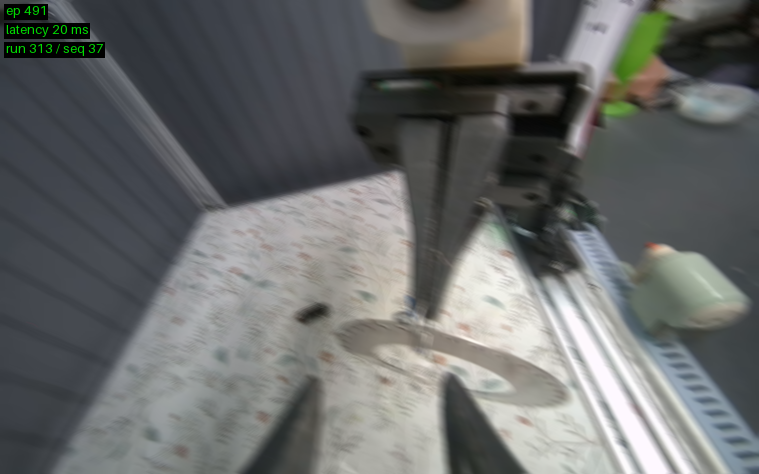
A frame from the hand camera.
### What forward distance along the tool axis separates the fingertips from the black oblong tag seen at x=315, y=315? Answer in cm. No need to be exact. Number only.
28

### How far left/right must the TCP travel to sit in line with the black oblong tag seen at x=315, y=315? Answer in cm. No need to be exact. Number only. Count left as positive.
10

